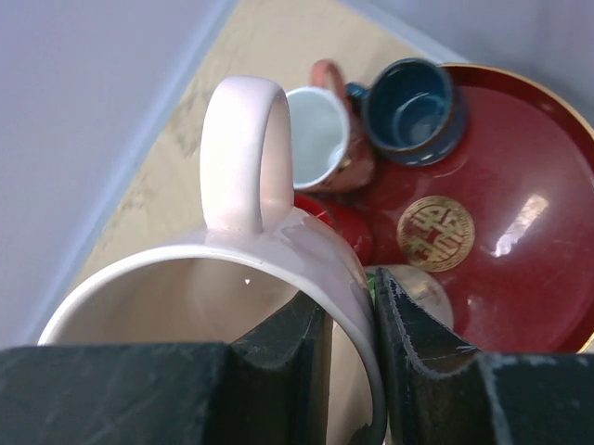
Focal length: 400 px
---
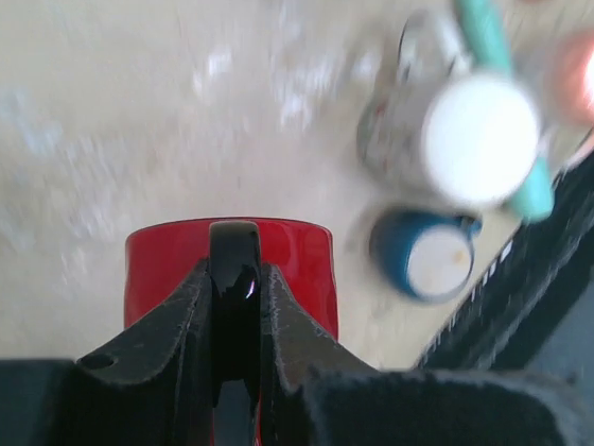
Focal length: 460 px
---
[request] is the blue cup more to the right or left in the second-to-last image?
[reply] right
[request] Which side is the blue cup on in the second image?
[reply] right
